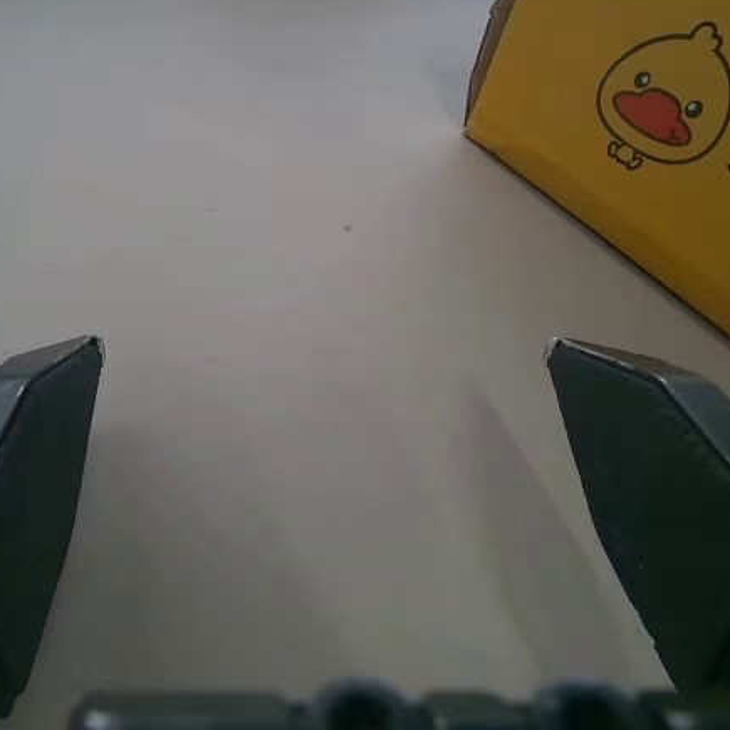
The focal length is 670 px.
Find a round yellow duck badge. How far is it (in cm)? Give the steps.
Pixel: (665, 99)
Endpoints: (649, 41), (684, 162)
Size in pixels = √((684 − 649)² + (162 − 41)²) = 126 px
Actual size ≈ 2.9 cm
Depth = focal length × actual size ÷ size in pixels = 670 × 2.9 ÷ 126 = 15.4 cm
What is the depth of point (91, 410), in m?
0.09
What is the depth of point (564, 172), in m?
0.18
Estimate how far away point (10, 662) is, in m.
0.07
